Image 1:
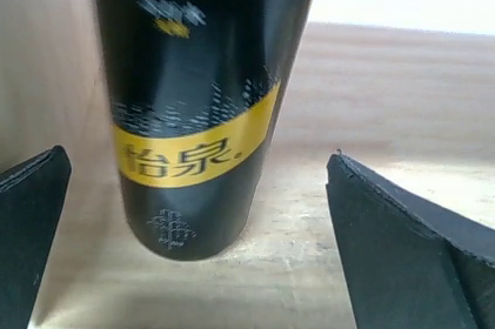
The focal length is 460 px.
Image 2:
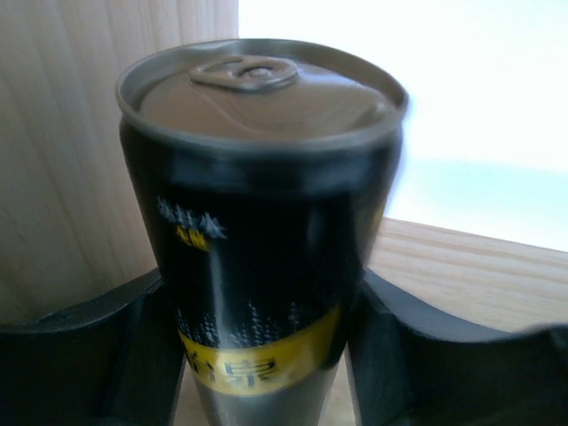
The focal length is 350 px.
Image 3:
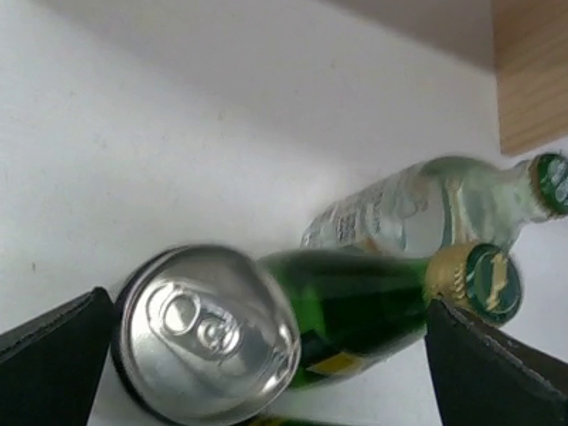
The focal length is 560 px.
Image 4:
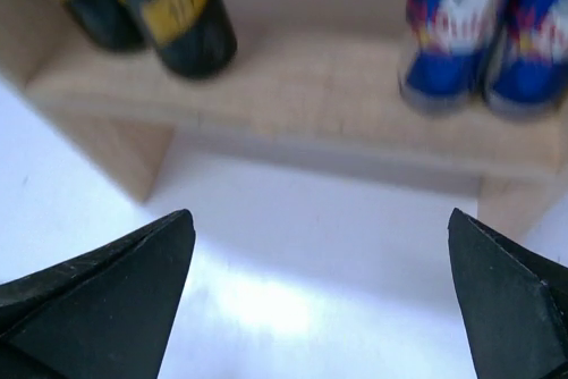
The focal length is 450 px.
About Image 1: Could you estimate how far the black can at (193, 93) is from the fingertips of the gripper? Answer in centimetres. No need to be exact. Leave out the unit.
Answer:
4
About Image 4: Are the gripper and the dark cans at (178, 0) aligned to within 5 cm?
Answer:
no
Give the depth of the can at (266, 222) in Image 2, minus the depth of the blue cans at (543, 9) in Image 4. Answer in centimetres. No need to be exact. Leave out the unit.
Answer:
-15
